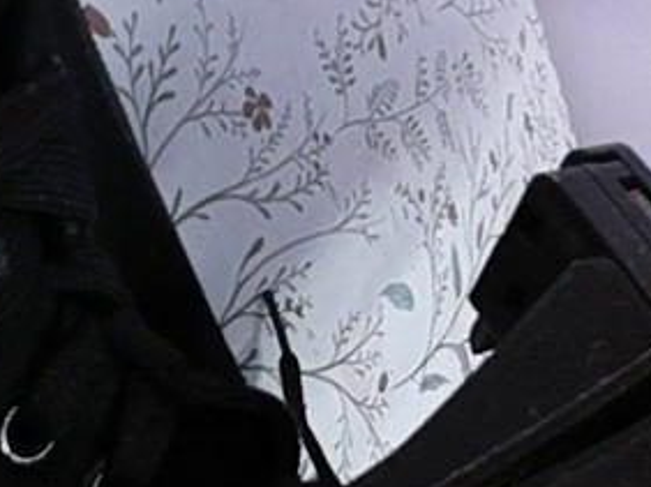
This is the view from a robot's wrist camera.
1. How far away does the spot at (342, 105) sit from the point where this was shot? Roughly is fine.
about 26 centimeters
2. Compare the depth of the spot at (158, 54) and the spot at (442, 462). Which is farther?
the spot at (158, 54)
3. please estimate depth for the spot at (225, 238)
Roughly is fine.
about 20 centimeters
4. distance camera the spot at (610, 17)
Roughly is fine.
about 61 centimeters
